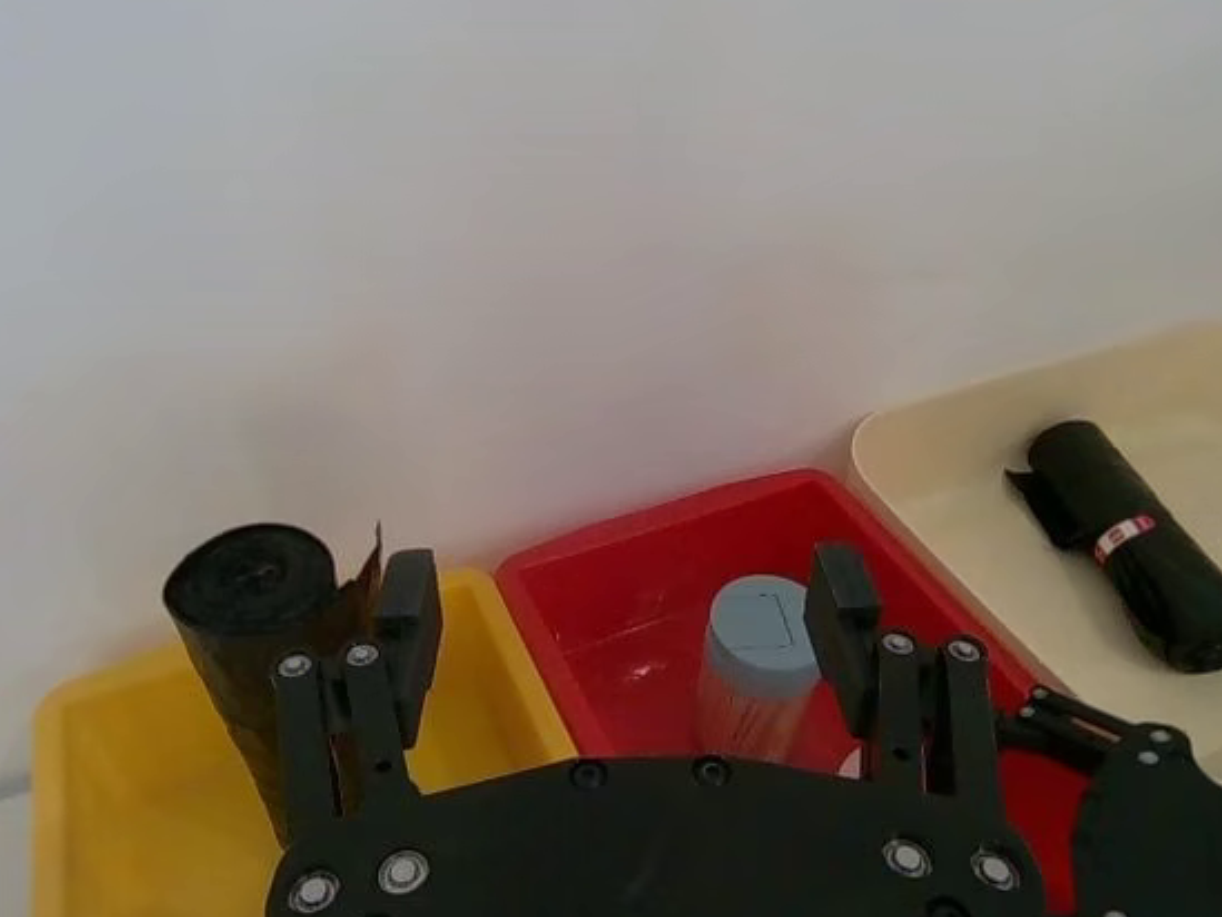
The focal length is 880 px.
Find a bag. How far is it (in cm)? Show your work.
Location: (1140, 544)
Edge pixels: (1107, 578), (1174, 519)
Size in pixels = √((1174 - 1107)² + (578 - 519)²) = 89 px
Actual size ≈ 4.9 cm
Distance from the camera = focal length · actual size / size in pixels = 880 · 4.9 / 89 = 48.4 cm
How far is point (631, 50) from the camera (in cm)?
32.0
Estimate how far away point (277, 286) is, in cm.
31.2
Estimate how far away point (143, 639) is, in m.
0.369
